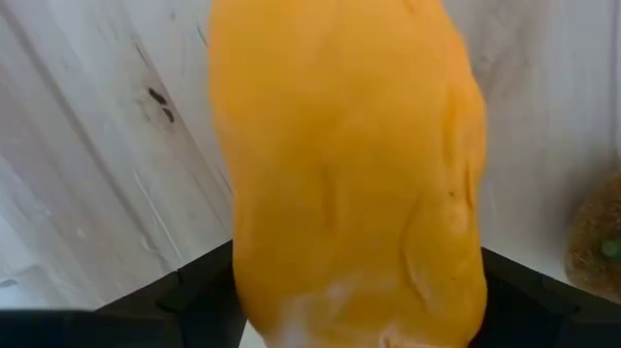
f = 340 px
[INFO] gap fingertips the elongated orange fruit at <344, 174>: 53 millimeters
